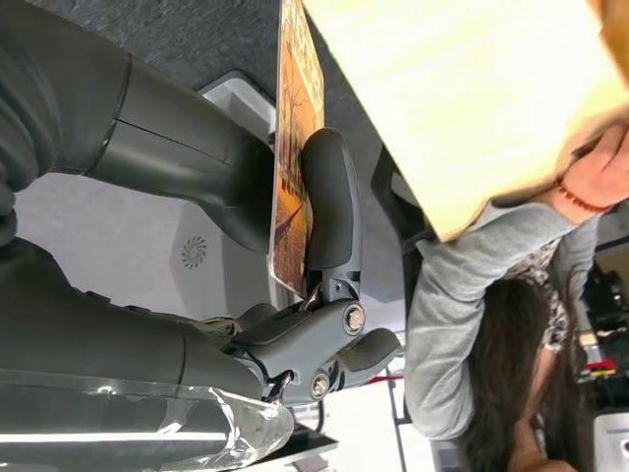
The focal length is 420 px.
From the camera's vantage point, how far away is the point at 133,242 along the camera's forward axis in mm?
2320

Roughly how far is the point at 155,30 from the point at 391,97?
1057 millimetres

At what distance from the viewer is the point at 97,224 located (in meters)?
2.095

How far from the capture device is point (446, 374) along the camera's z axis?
0.679m

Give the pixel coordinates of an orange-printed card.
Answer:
[290,147]

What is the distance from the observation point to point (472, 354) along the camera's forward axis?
725 millimetres

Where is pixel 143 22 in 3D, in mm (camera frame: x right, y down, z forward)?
(-451, -565, 1113)

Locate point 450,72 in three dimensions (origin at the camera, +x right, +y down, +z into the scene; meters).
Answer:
(0.097, -0.116, 0.302)

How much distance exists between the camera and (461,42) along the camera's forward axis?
0.916 ft

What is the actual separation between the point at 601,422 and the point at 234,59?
71.54 inches

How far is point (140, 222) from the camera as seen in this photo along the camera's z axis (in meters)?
2.129

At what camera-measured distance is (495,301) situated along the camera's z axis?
0.726 meters

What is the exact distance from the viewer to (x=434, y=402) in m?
0.695

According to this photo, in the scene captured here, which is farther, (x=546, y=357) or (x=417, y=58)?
(x=546, y=357)

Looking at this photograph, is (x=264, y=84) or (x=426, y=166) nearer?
(x=426, y=166)

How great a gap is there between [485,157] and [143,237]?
7.098 feet

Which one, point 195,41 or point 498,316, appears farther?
point 195,41

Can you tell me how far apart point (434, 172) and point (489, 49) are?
0.513 ft
